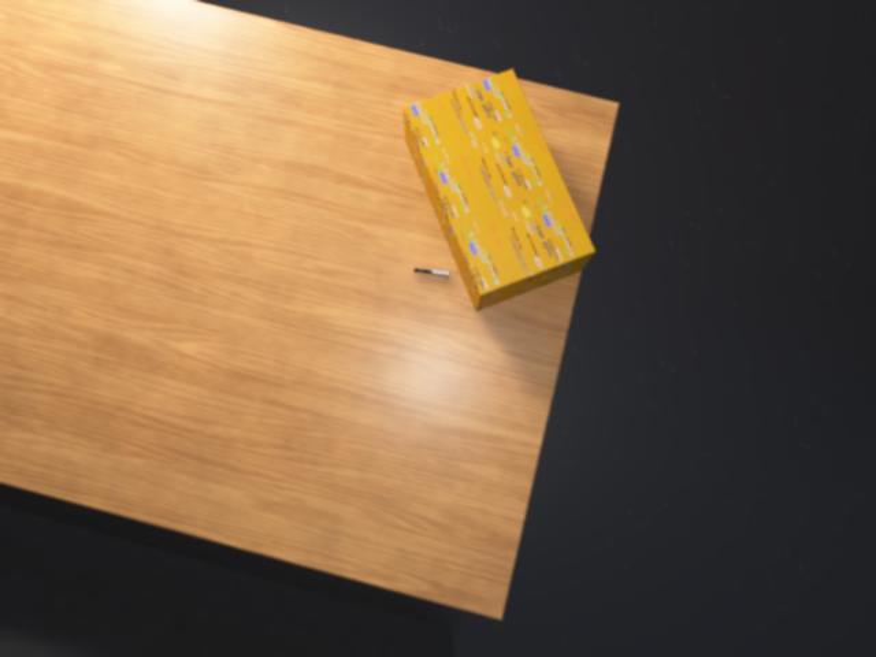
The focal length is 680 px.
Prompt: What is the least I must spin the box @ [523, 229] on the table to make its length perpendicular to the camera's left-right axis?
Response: ~24 degrees.

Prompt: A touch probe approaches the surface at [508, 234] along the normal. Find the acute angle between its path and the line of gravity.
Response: ~0 degrees.

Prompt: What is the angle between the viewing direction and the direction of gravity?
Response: ~11 degrees.

